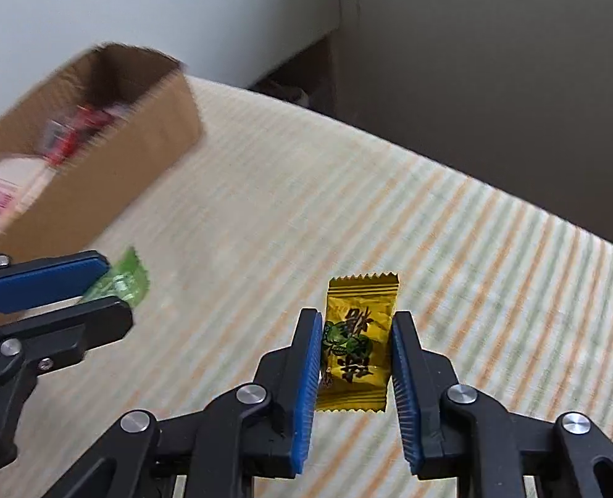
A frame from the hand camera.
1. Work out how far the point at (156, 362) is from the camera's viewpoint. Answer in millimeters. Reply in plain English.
Relative to the camera, the point at (156, 362) sits at a depth of 178 mm.
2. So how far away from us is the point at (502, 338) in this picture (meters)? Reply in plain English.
The depth of the point at (502, 338) is 0.160 m.
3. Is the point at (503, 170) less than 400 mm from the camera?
nope
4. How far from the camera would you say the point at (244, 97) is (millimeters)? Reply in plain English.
From the viewpoint of this photo, the point at (244, 97) is 291 mm away.
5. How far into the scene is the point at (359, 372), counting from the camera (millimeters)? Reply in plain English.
Looking through the camera, the point at (359, 372) is about 107 mm away.
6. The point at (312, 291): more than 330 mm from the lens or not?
nope
